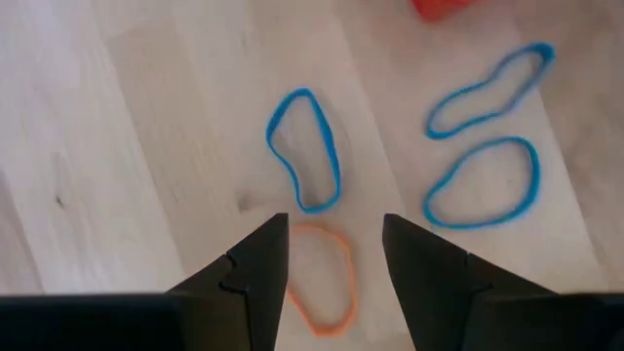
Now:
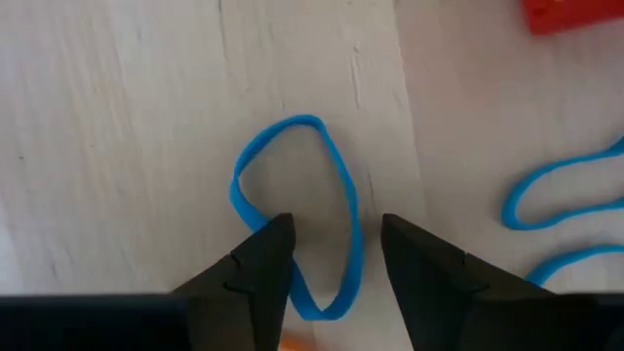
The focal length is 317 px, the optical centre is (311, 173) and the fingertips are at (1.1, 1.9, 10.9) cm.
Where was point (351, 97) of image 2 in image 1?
[324, 74]
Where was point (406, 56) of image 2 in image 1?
[351, 47]
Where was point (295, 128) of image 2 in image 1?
[297, 98]
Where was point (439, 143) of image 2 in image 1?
[382, 95]
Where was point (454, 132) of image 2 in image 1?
[390, 86]
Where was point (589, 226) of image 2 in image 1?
[481, 130]
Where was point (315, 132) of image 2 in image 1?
[308, 98]
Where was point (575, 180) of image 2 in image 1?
[468, 102]
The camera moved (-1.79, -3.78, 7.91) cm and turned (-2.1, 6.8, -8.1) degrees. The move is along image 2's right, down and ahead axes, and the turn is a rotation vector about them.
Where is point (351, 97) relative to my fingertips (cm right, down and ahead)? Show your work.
Same point in image 1: (324, 74)
Lens distortion: small
With the camera's turn undone = (324, 74) rotated by (2.1, -6.8, 8.1) degrees = (301, 61)
Parallax in x = 301 - 351 = -50 px
Pixels from centre = 301 - 311 = -10 px
Depth = (focal length * move right - pixels from centre * move ahead) / parallax = (317 * (-1.79) - (-10) * 7.91) / (-50) = (-567.43 - (-79.1)) / (-50) = -488.33 / (-50) = 9.8 cm
Right of the camera = (x - centre x) * depth / focal length = (351 - 311) * 9.8 / 317 = 1.2 cm
Down from the camera = (y - centre y) * depth / focal length = (97 - 173) * 9.8 / 317 = -2.3 cm
Offset = (right, down, depth) - fingertips = (1.2, -2.3, 9.8) - (1.1, 1.9, 10.9) = (0.1, -4.2, -1.1) cm
Is that point where the fingertips would close? no
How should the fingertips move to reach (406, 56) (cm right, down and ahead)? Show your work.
Same point in image 1: (351, 47)
Lens distortion: small
With the camera's turn undone = (351, 47) rotated by (2.1, -6.8, 8.1) degrees = (332, 39)
Parallax in x = 332 - 406 = -74 px
Pixels from centre = 332 - 311 = 21 px
Depth = (focal length * move right - pixels from centre * move ahead) / parallax = (317 * (-1.79) - 21 * 7.91) / (-74) = (-567.43 - 166.11) / (-74) = -733.54 / (-74) = 9.9 cm
Right of the camera = (x - centre x) * depth / focal length = (406 - 311) * 9.9 / 317 = 3.0 cm
Down from the camera = (y - centre y) * depth / focal length = (56 - 173) * 9.9 / 317 = -3.7 cm
Offset = (right, down, depth) - fingertips = (3.0, -3.7, 9.9) - (1.1, 1.9, 10.9) = (1.9, -5.6, -1.0) cm
Is that point where the fingertips would close? no
